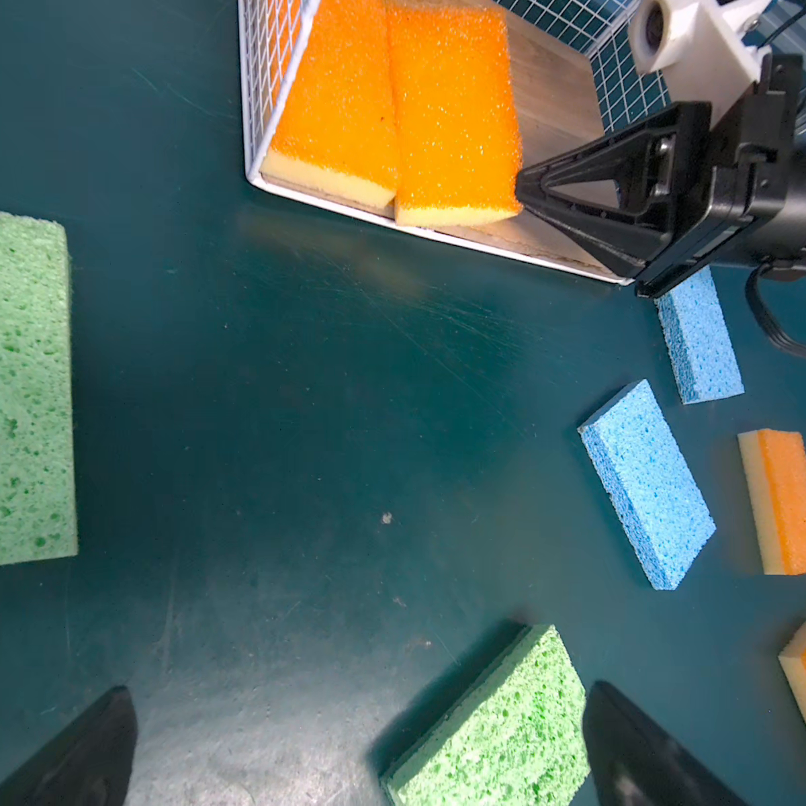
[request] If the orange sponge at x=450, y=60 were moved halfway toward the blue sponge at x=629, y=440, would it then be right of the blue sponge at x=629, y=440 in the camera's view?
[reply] no
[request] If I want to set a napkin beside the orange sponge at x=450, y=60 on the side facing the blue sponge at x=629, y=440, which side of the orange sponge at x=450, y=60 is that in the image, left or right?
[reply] right
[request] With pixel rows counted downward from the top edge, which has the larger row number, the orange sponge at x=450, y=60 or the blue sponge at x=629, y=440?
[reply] the blue sponge
